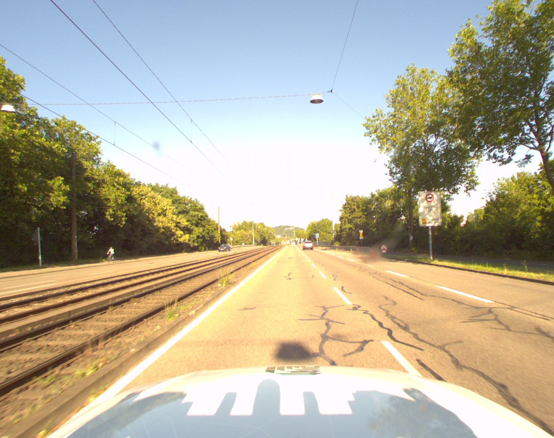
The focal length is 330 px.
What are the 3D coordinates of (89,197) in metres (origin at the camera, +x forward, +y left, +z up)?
(38.06, 20.84, 2.23)

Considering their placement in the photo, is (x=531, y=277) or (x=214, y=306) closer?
(x=214, y=306)

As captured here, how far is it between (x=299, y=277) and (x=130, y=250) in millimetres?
42555

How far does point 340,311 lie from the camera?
704 centimetres

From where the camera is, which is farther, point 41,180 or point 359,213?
point 359,213

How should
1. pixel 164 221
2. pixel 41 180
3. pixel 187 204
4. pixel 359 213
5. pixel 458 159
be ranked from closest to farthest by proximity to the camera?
1. pixel 458 159
2. pixel 41 180
3. pixel 164 221
4. pixel 359 213
5. pixel 187 204

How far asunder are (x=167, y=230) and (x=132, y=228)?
11.2 meters

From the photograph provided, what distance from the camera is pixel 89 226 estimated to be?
1838 inches

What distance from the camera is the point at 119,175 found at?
129 ft

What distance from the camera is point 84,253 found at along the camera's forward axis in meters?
38.9

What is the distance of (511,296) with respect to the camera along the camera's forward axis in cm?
842

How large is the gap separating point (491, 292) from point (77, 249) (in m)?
40.3

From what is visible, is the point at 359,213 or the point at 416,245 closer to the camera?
the point at 416,245

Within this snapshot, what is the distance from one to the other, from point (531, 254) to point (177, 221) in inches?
2214

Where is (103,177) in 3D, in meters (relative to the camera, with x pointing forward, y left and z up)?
(40.07, 20.25, 4.75)

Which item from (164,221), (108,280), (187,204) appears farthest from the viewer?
(187,204)

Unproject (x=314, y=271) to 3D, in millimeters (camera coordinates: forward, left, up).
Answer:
(16500, -1910, -2651)

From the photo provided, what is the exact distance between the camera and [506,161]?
21.4 m

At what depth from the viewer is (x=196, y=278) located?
15463 mm

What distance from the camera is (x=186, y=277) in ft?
47.0

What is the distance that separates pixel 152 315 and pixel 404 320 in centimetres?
523

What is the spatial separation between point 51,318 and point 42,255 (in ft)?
107

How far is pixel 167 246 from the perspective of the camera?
59.8 m
